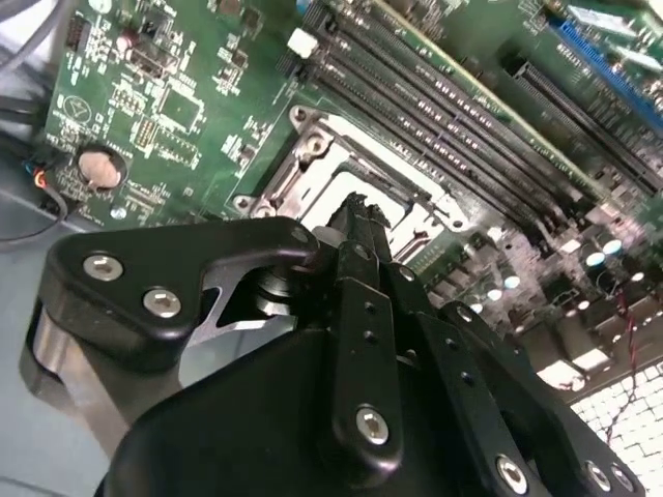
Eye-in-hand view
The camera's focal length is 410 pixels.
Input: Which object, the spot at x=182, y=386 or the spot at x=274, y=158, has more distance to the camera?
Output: spot at x=274, y=158
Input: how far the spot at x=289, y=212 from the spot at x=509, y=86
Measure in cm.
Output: 11.1
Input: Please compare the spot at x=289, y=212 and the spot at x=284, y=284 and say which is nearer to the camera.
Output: spot at x=284, y=284
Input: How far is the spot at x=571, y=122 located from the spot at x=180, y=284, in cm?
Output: 16.5
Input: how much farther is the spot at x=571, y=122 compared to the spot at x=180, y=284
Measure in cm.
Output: 9.0
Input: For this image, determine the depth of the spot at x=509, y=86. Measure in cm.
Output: 16.5
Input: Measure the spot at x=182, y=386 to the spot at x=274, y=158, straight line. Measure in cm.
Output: 14.0
